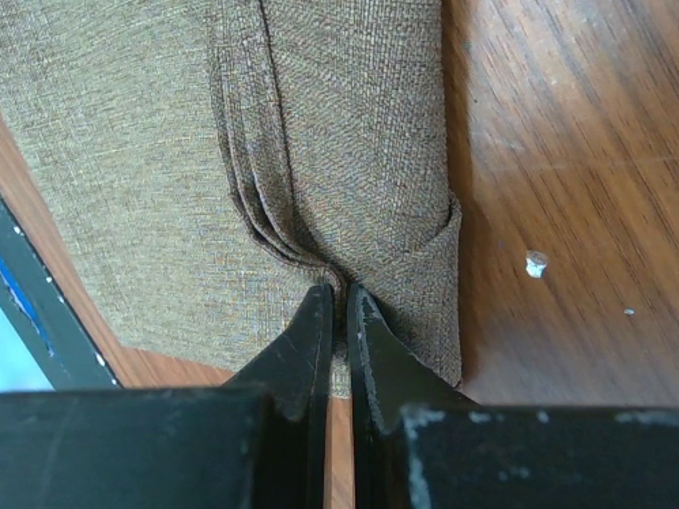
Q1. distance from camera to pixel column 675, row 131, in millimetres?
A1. ~91 millimetres

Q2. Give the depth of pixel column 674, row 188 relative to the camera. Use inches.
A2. ~3.8 inches

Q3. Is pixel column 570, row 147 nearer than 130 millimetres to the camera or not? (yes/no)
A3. yes

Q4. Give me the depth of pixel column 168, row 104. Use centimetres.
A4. ~16.5 centimetres

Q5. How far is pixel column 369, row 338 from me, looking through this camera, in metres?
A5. ~0.106 metres

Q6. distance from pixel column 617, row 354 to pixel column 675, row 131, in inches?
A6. ~2.0 inches

